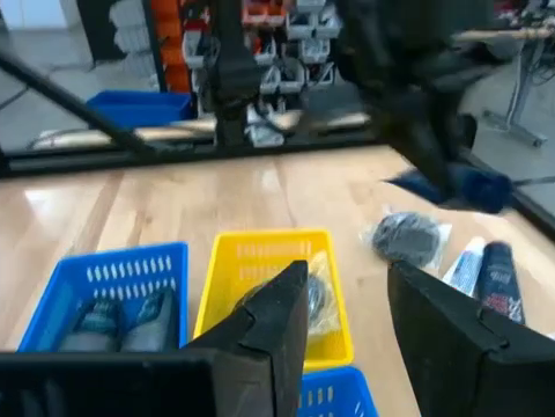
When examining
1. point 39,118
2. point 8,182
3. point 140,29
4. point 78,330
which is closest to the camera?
point 78,330

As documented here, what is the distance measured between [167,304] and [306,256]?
137mm

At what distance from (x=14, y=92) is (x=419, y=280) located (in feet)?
13.783

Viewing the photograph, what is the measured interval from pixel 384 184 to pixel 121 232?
366mm

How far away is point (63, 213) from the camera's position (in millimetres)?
519

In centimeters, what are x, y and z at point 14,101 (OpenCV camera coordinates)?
(-225.6, -92.2, 341.9)

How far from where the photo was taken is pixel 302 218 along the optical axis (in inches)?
19.27

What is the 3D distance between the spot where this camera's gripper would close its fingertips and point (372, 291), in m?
0.287

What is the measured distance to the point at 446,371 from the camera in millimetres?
67

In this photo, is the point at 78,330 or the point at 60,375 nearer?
the point at 60,375

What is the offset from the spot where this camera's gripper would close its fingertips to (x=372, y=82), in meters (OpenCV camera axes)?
(0.047, -0.107, 0.149)

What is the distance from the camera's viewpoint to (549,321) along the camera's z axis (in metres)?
0.331

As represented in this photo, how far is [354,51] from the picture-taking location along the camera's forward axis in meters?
0.271

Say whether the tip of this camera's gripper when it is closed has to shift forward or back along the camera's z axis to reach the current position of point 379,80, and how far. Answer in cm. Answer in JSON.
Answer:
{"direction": "forward", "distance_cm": 14.6}

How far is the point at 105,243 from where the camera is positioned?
0.463m

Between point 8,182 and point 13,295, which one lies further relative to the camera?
point 8,182

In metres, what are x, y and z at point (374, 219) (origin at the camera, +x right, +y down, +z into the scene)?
(0.127, 0.014, 0.480)

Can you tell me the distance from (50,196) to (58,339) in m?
0.317

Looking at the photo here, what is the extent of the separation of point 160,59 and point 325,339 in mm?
2605

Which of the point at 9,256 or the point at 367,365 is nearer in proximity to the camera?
the point at 367,365

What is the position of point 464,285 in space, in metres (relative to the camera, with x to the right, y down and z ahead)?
(0.190, 0.078, 0.363)

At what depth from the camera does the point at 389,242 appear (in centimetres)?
42.0

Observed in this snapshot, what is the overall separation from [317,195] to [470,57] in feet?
0.992

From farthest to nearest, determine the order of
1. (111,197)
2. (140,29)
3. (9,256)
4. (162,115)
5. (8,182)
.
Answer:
(140,29), (162,115), (8,182), (111,197), (9,256)

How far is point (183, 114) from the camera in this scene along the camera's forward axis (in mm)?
2226

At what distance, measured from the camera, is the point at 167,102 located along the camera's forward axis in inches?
91.21

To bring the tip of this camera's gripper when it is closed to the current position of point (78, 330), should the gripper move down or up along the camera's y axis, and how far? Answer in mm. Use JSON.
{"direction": "down", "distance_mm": 75}
